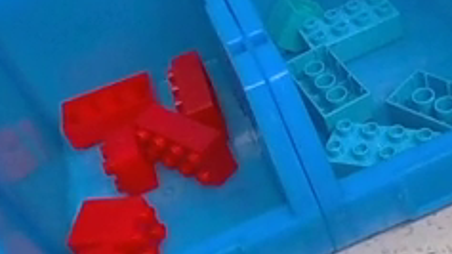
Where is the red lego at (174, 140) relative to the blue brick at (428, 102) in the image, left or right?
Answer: Left
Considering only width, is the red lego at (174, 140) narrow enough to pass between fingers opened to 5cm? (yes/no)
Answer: Yes
